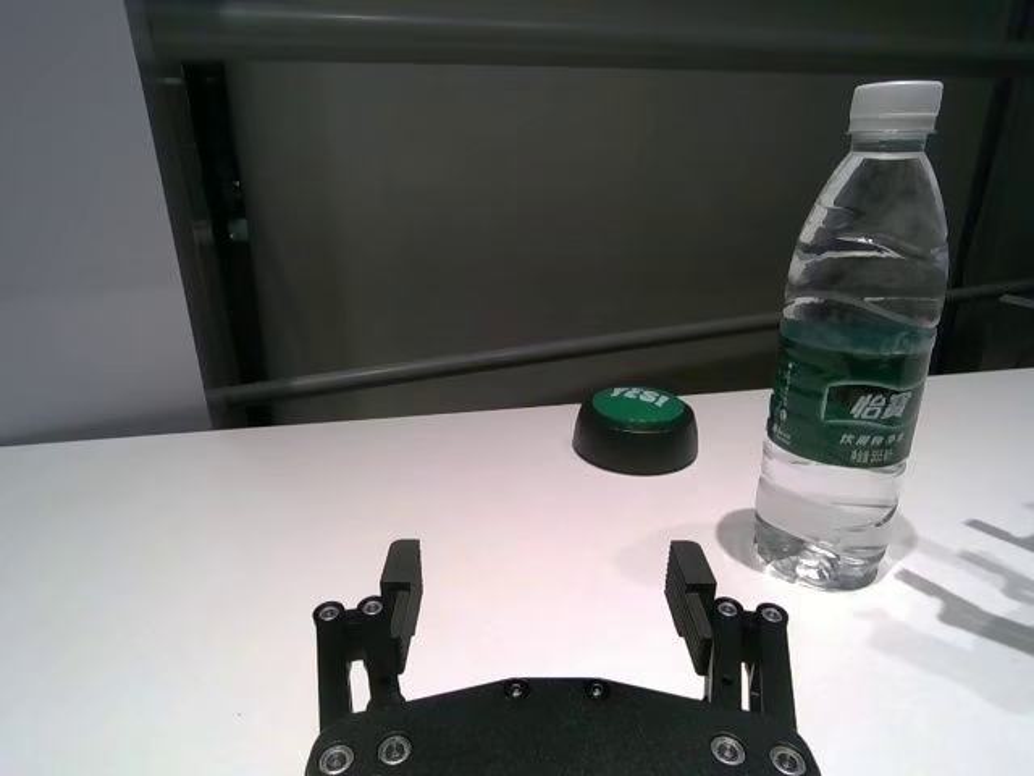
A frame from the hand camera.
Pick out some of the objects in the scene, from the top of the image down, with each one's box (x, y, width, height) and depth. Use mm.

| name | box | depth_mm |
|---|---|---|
| clear plastic water bottle | [754, 81, 194, 509] | 255 |
| green and black button | [574, 386, 124, 89] | 404 |

